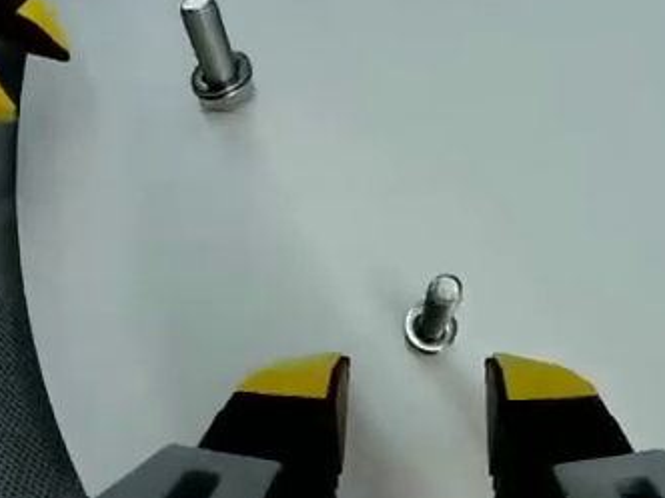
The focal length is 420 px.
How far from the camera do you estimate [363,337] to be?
6.64 inches

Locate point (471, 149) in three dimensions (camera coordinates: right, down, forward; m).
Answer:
(0.069, -0.049, 0.199)

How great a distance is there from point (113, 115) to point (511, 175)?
245mm

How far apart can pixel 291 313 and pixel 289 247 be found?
0.031 metres

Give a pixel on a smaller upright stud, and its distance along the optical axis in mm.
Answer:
(435, 313), 122 mm

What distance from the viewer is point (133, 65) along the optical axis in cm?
26.3

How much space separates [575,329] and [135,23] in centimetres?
37.3

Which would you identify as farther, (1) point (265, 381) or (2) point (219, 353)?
(2) point (219, 353)

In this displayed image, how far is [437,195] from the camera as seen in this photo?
0.190m

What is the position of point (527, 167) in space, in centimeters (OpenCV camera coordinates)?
(9.6, -3.9, 19.0)

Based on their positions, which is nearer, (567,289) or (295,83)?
(567,289)

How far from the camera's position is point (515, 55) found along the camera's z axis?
22.3 cm

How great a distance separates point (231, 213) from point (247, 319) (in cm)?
5.3

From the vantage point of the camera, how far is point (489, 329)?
0.162 m

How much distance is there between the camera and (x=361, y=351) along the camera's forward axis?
0.166 m

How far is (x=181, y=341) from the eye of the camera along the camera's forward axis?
0.177m

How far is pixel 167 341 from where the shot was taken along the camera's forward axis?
177 millimetres

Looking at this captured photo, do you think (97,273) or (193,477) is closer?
(193,477)
